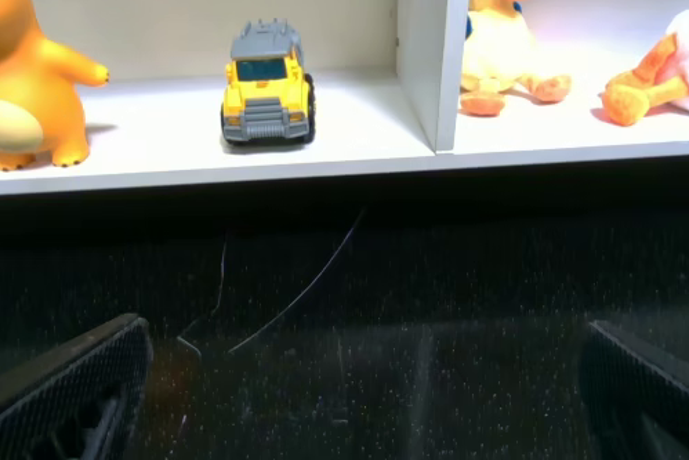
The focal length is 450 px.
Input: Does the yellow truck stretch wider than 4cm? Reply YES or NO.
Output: YES
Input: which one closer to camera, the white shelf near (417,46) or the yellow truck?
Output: The nearer one is the yellow truck.
